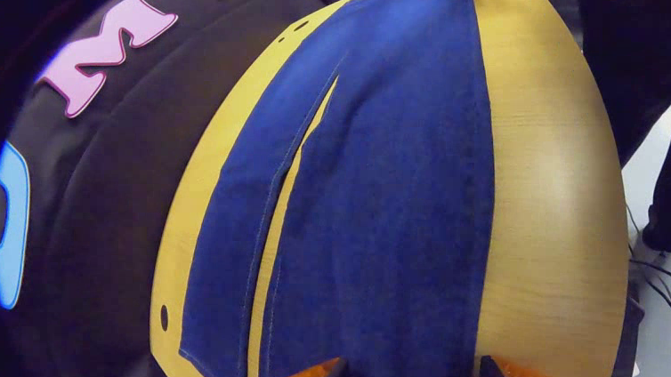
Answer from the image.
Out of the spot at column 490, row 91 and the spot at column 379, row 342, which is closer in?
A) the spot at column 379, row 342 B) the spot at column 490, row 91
A)

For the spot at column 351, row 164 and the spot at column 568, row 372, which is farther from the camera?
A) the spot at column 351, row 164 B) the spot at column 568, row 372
A)

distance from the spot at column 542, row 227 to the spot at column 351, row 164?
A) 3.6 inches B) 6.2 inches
B)

